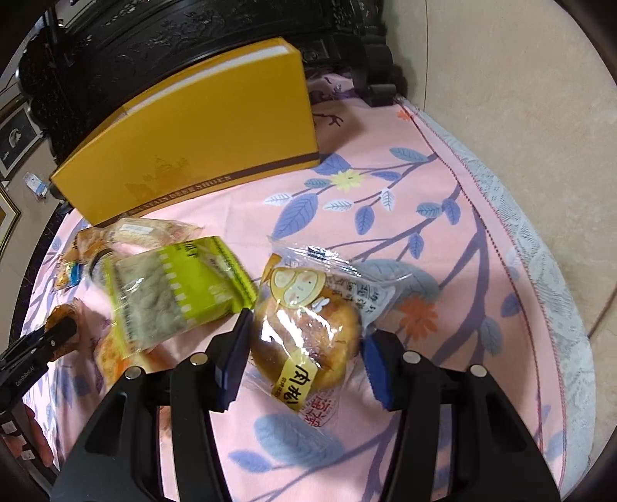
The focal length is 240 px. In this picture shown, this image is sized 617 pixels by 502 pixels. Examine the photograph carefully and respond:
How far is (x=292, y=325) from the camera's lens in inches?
3.63

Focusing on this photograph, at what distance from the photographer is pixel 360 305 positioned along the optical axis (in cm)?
9.4

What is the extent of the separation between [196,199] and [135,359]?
0.174 meters

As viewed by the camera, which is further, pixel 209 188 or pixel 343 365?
pixel 209 188

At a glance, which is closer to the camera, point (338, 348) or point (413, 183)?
point (338, 348)

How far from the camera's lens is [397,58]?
29.2 cm

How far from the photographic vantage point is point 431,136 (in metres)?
0.238

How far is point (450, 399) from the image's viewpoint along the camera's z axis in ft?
0.199

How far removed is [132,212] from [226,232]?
15.0 cm

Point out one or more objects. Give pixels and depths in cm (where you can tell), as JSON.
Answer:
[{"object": "clear-wrapped round bun", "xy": [308, 328]}, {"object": "green packet", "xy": [177, 290], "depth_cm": 13.4}, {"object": "yellow shoe box", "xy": [201, 142], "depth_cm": 18.1}]

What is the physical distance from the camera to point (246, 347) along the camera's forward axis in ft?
0.319

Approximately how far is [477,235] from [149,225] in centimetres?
29.1

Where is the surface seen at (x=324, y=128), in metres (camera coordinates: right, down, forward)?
(0.023, -0.157, 0.270)

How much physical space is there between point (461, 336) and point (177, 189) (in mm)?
280

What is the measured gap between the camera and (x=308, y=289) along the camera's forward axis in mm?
95

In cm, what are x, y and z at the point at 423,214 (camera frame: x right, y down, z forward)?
(9.5, -3.1, 17.5)

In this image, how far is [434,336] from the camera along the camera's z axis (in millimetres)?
123

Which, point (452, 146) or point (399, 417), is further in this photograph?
point (452, 146)
